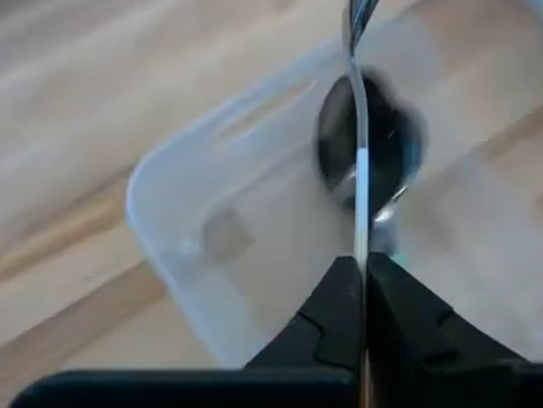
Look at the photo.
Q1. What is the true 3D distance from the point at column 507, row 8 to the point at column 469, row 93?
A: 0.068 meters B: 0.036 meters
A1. A

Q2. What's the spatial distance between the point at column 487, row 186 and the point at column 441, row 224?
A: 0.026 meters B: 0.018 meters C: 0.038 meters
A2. C

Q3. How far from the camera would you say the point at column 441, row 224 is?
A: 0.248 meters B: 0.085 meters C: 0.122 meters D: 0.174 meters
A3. A

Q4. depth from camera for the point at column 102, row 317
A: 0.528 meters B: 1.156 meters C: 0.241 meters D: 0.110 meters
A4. C

